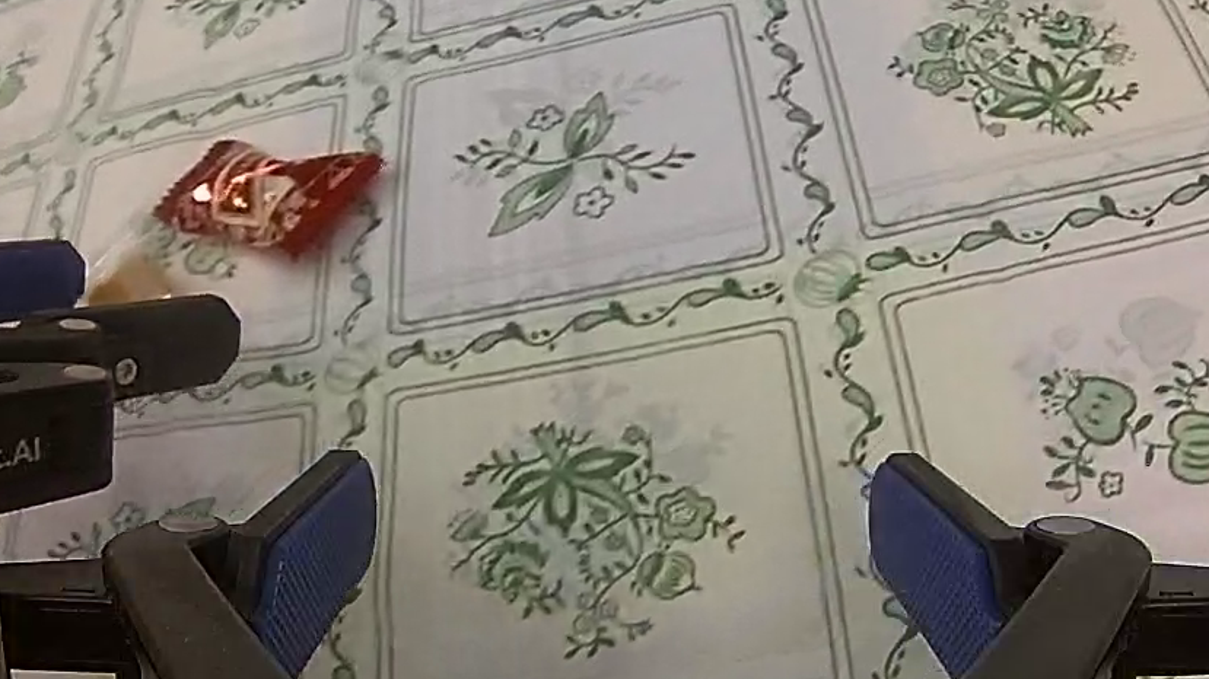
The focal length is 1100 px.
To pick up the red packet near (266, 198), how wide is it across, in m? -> 0.022
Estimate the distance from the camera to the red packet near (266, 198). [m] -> 0.243
